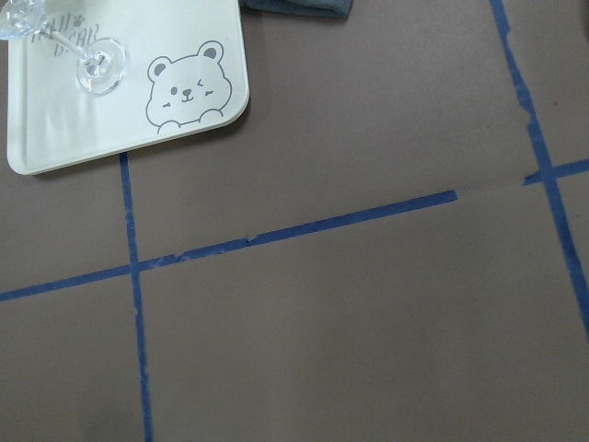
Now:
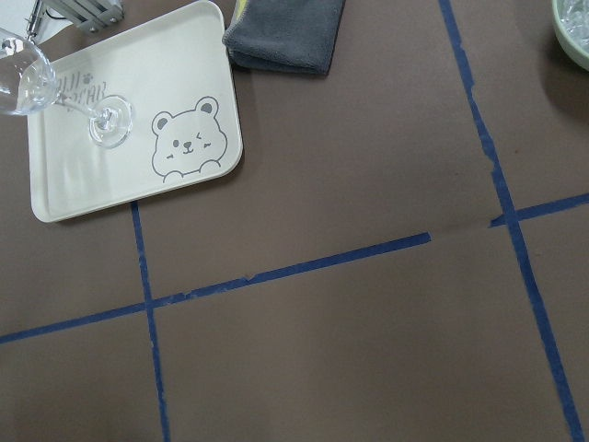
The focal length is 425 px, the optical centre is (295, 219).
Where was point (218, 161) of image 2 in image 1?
[221, 110]
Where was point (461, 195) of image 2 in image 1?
[493, 150]
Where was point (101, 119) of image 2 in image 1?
[92, 60]
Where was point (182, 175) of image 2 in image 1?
[179, 125]
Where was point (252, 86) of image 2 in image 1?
[262, 29]
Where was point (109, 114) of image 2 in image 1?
[100, 57]
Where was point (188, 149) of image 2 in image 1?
[187, 97]
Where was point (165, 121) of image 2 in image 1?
[163, 66]
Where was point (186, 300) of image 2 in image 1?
[177, 263]
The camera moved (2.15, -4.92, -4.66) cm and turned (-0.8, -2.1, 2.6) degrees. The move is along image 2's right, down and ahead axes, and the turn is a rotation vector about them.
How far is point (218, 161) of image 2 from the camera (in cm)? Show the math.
Match in image 1: (221, 110)
Lens distortion: small
With the camera's turn undone = (221, 110) rotated by (0.8, 2.1, -2.6) degrees = (232, 107)
Parallax in y = 107 − 161 = -54 px
Pixels from centre = 107 − 219 = -112 px
Depth = (focal length × move down − pixels from centre × move ahead) ÷ parallax = (425 × (-4.92) − (-112) × (-4.66)) ÷ (-54) = (-2091 − 521.92) ÷ (-54) = -2612.92 ÷ (-54) = 48.4 cm
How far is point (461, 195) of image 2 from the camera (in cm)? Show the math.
Match in image 1: (493, 150)
Lens distortion: small
With the camera's turn undone = (493, 150) rotated by (0.8, 2.1, -2.6) degrees = (509, 133)
Parallax in y = 133 − 195 = -62 px
Pixels from centre = 133 − 219 = -86 px
Depth = (focal length × move down − pixels from centre × move ahead) ÷ parallax = (425 × (-4.92) − (-86) × (-4.66)) ÷ (-62) = (-2091 − 400.76) ÷ (-62) = -2491.76 ÷ (-62) = 40.2 cm
